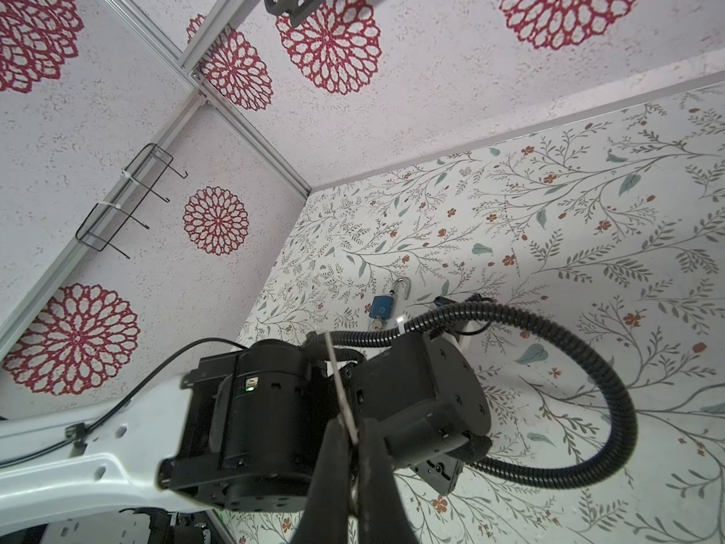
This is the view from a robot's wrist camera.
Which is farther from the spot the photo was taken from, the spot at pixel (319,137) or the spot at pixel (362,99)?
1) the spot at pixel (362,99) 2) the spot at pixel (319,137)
2
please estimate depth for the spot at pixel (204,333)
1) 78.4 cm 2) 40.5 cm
1
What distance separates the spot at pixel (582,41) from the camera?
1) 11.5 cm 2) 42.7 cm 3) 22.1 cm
2
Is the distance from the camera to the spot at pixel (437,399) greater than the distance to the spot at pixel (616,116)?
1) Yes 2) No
2
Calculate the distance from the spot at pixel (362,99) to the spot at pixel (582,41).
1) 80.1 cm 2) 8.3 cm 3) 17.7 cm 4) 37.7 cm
4
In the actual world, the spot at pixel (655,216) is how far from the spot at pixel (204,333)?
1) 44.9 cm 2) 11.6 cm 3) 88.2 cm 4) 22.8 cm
3
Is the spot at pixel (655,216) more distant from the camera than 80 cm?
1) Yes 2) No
2
